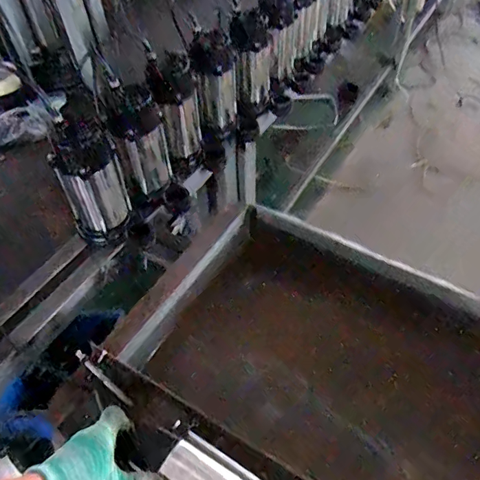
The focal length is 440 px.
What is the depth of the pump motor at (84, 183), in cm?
84.2
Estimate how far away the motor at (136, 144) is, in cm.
87.3
